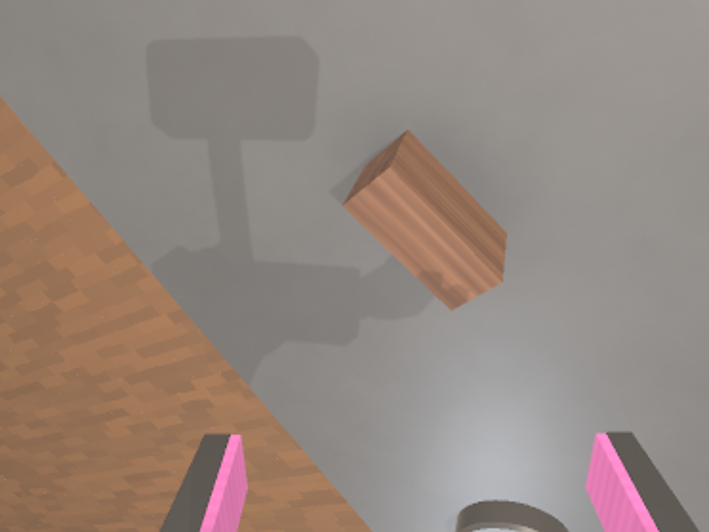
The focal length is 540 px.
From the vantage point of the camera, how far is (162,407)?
6.184ft

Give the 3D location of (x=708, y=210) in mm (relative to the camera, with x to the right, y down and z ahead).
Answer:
(164, -26, 245)

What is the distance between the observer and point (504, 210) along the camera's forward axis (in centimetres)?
27.4

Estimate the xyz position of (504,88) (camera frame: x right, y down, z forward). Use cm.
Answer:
(6.8, -8.1, 23.7)

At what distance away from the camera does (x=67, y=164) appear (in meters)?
0.340

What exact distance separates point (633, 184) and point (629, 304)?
0.073 metres

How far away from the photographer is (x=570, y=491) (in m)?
0.396

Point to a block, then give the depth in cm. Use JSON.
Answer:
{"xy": [429, 222], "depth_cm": 24.2}

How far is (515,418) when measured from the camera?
1.202ft

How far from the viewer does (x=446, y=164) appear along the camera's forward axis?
10.53 inches

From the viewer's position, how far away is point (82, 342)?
1.784 meters

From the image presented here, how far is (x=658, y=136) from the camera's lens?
0.231 metres
